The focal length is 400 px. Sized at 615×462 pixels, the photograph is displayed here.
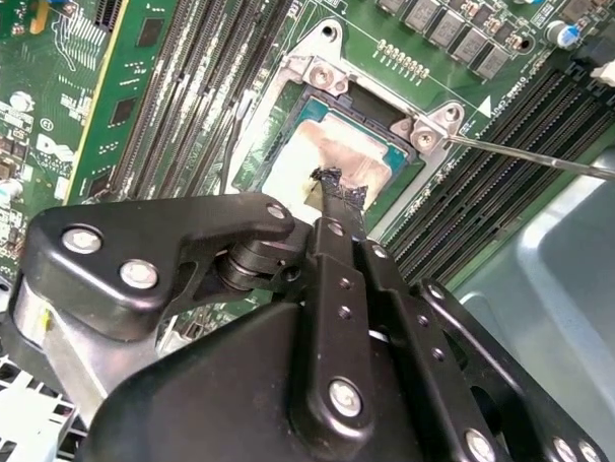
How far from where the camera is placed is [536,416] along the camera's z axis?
0.09 meters

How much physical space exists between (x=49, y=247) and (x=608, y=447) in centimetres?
15.3

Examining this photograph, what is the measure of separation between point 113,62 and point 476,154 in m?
0.13

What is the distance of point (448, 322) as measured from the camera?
11.0 cm

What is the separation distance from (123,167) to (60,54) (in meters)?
0.05

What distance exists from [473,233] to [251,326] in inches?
5.49

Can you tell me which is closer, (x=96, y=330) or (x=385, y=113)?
(x=96, y=330)

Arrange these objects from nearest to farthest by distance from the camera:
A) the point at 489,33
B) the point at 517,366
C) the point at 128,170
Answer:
the point at 517,366
the point at 489,33
the point at 128,170

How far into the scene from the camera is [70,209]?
73mm

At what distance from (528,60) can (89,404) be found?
16.6 centimetres

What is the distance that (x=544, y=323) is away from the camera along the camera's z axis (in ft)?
0.51

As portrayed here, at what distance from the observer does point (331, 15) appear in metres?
0.14

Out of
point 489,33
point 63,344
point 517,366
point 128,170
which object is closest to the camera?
point 63,344

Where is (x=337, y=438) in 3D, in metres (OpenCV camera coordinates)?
(0.004, 0.029, 0.057)

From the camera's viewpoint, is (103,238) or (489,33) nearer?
(103,238)

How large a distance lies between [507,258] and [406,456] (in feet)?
0.47

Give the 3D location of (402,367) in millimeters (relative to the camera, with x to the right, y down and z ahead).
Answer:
(20, 29, 85)

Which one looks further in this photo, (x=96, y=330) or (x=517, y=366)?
(x=517, y=366)

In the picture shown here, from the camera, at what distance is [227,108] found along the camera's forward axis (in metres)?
0.15

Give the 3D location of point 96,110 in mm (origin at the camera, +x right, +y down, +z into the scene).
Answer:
(-67, -39, 126)

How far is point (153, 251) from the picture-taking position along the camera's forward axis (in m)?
0.08

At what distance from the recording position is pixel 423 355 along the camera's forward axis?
8.2 centimetres

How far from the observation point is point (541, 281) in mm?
167
